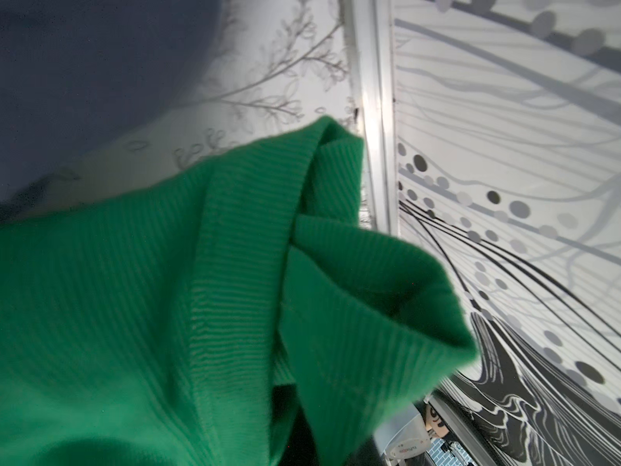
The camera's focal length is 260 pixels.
depth of pixel (587,152)
Report lengths in cm.

11.8

What's the distance to pixel (325,78) from the camera position, in cm?

12.1

Based on this photo, what's the distance between pixel (587,152) and pixel (478,301), in cm?

16.6

Is pixel (297,87) farther from the camera than pixel (455,71)? (yes/no)

no

please estimate depth for pixel (540,215)
Report lengths in cm.

15.3

Find the distance between pixel (478,301) and the camera. Report lengths in cm.

24.6

Give me the depth of pixel (196,58). Report lengths in cm.

9.4

